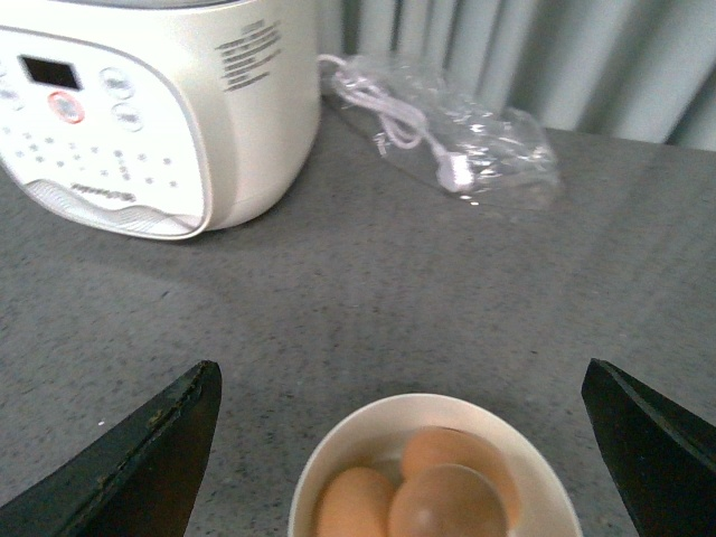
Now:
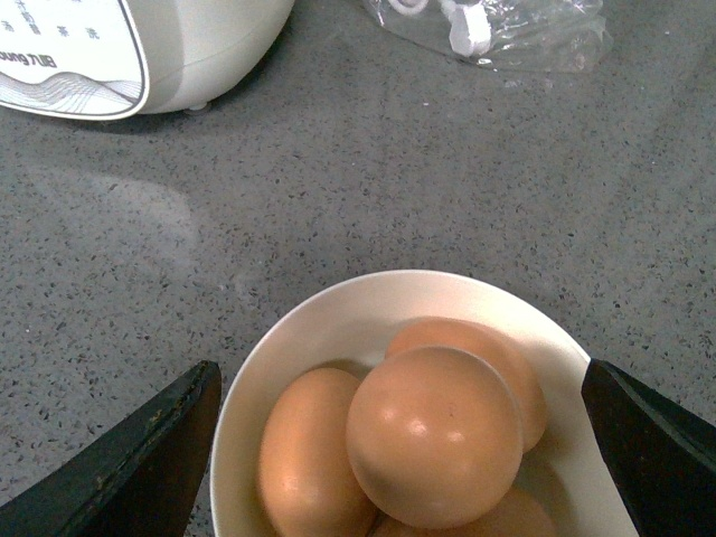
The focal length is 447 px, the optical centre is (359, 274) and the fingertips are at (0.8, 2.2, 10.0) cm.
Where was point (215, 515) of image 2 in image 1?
out of view
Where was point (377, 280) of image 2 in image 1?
[396, 400]
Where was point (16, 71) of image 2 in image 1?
[97, 200]
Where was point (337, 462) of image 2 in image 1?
out of view
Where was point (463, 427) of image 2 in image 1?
[474, 529]
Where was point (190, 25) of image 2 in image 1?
[246, 174]
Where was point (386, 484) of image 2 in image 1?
out of view
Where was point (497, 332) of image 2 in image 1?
[485, 443]
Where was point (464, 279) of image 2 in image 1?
[462, 403]
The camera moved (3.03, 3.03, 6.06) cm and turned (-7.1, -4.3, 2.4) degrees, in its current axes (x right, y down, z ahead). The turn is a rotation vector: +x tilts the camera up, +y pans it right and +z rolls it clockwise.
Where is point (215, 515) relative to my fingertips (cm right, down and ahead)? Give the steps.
In image 1: out of view, so can't triangulate
Estimated depth ≈ 11.4 cm
Right of the camera = (x - centre x) · depth / focal length = (215 - 359) · 11.4 / 447 = -3.7 cm
Down from the camera = (y - centre y) · depth / focal length = (515 - 274) · 11.4 / 447 = 6.1 cm
Offset = (right, down, depth) - fingertips = (-3.7, 6.1, 11.4) - (0.8, 2.2, 10.0) = (-4.5, 3.9, 1.4) cm
Between the fingers? no
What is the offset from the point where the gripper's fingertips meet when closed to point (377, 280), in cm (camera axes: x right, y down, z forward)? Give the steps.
In image 1: (396, 400)
Lens distortion: small
Without the rotation = (396, 400) rotated by (7.1, 4.3, -2.4) degrees = (433, 341)
Shift in y = 341 - 280 = 61 px
Pixels from centre = 341 - 274 = 67 px
Depth = (focal length · move down - pixels from centre · move ahead) / shift = (447 · 3.03 - 67 · 6.06) / 61 = (1354.41 - 406.02) / 61 = 948.39 / 61 = 15.5 cm
Right of the camera = (x - centre x) · depth / focal length = (377 - 359) · 15.5 / 447 = 0.6 cm
Down from the camera = (y - centre y) · depth / focal length = (280 - 274) · 15.5 / 447 = 0.2 cm
Offset = (right, down, depth) - fingertips = (0.6, 0.2, 15.5) - (0.8, 2.2, 10.0) = (-0.2, -2.0, 5.5) cm
Between the fingers? no
